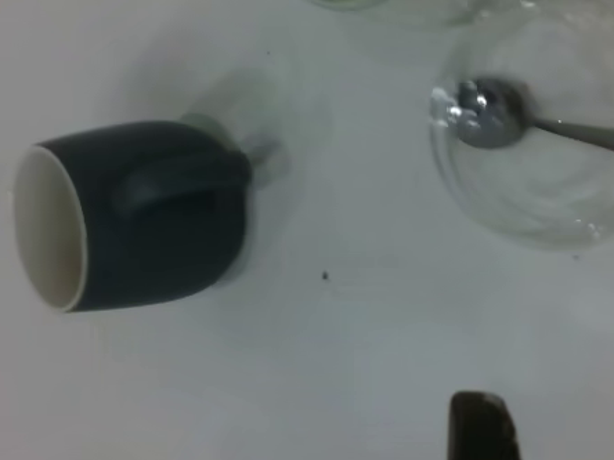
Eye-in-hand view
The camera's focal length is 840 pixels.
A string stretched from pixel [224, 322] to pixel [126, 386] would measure 13.3 centimeters.
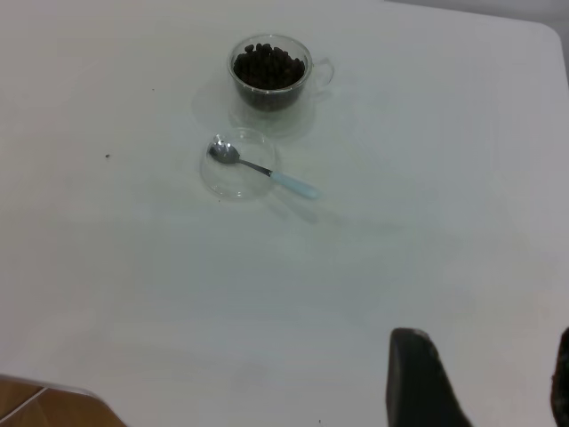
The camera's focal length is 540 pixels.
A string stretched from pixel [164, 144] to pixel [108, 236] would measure 12.4 centimeters.
